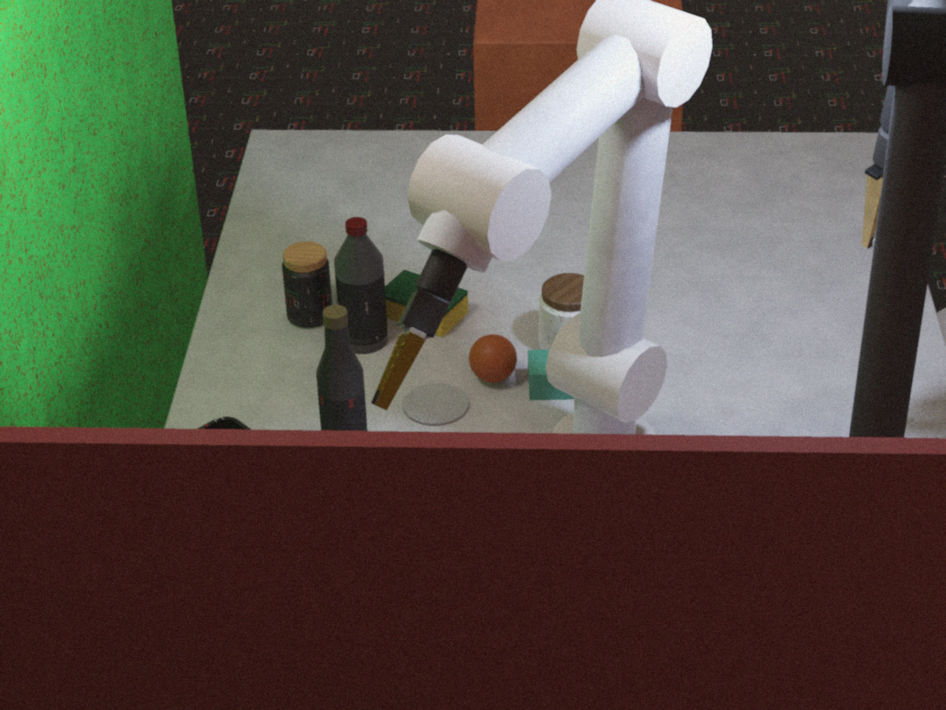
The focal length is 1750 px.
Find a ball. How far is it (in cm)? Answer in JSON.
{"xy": [493, 358], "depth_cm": 237.7}
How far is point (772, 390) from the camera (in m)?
2.396
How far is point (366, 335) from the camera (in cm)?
246.1
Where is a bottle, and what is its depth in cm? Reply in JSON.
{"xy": [340, 377], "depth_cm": 219.1}
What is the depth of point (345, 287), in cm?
241.8
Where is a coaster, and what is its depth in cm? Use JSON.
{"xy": [435, 404], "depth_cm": 237.8}
